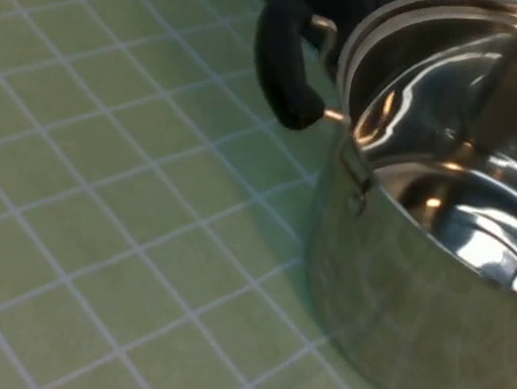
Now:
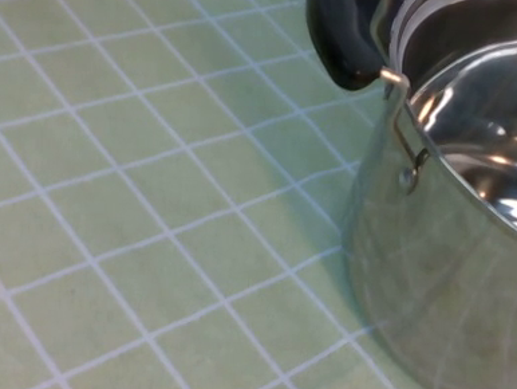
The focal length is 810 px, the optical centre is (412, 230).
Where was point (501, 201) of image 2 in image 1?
[457, 207]
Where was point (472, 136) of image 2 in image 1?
[426, 142]
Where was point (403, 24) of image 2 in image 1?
[350, 56]
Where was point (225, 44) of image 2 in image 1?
[190, 59]
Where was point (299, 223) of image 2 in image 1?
[263, 235]
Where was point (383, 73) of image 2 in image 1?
[326, 112]
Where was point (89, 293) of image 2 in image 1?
[62, 310]
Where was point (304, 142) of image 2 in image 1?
[268, 155]
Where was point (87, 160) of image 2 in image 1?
[58, 180]
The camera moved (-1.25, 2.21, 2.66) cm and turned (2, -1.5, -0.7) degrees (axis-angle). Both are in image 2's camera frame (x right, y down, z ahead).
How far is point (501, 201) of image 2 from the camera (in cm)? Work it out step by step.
Match in image 1: (457, 207)
Lens distortion: small
With the camera's turn undone = (457, 207) rotated by (-2, 1.5, 0.7) degrees = (478, 236)
Disparity in y = 236 - 201 = 35 px
Pixels from centre = 236 - 230 = 6 px
Depth = (focal length * move down - pixels from centre * move ahead) / disparity = (810 * 2.21 - 6 * 2.66) / 35 = (1790.1 - 15.96) / 35 = 1774.14 / 35 = 50.7 cm
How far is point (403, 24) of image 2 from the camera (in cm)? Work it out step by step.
Match in image 1: (350, 56)
Lens distortion: small
With the camera's turn undone = (350, 56) rotated by (-2, 1.5, 0.7) degrees = (374, 85)
Disparity in y = 85 - 24 = 61 px
Pixels from centre = 85 - 230 = -145 px
Depth = (focal length * move down - pixels from centre * move ahead) / disparity = (810 * 2.21 - (-145) * 2.66) / 61 = (1790.1 - (-385.7)) / 61 = 2175.8 / 61 = 35.7 cm
